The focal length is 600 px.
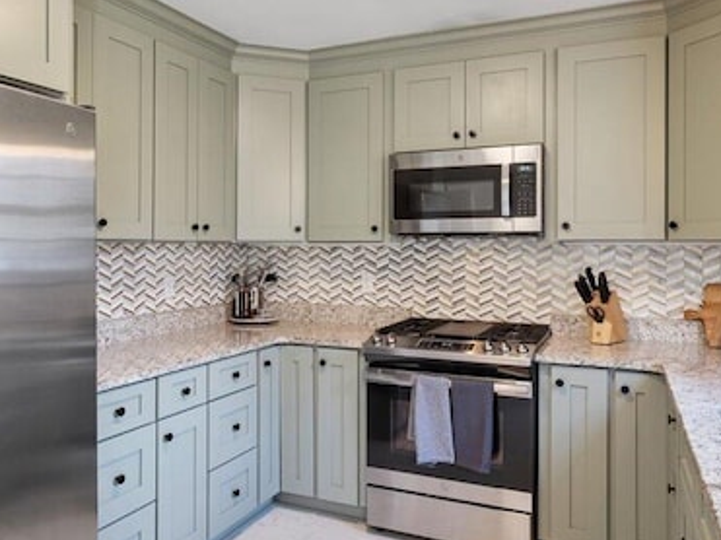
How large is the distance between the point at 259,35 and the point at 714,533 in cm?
273

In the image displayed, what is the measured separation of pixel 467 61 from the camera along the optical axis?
9.59ft

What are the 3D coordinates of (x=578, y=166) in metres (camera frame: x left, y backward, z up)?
(-1.00, -2.77, 0.49)

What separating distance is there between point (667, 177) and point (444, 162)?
0.98 meters

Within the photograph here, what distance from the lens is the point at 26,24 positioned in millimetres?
1651

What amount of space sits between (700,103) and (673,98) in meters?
0.14

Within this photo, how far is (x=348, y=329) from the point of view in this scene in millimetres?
3399

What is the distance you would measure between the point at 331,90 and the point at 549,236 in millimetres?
1382

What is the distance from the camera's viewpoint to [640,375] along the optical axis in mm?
2435

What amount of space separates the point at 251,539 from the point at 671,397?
189cm

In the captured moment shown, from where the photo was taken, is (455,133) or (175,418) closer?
(175,418)

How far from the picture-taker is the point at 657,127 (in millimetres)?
2618

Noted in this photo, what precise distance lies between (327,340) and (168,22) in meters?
1.68

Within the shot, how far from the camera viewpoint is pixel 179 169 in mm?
2746

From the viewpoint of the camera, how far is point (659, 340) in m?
2.91

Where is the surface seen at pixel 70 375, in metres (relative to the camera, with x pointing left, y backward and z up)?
(0.82, -1.70, -0.30)

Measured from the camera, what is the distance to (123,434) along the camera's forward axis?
7.00 feet

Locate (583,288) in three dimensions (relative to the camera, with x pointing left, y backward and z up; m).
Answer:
(-1.04, -2.83, -0.08)

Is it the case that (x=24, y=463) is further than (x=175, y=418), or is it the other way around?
(x=175, y=418)

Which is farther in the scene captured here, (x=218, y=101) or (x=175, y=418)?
(x=218, y=101)

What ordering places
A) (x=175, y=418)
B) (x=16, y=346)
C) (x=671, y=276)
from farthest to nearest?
1. (x=671, y=276)
2. (x=175, y=418)
3. (x=16, y=346)

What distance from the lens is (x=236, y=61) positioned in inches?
123

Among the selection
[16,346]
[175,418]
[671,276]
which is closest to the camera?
[16,346]
